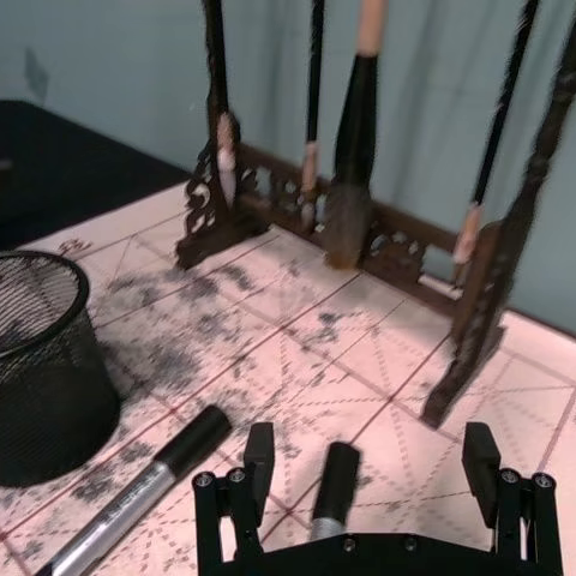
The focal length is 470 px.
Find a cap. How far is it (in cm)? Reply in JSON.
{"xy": [334, 473], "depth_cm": 26.0}
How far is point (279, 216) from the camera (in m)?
0.394
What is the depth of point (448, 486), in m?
0.277
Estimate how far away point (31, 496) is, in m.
0.252
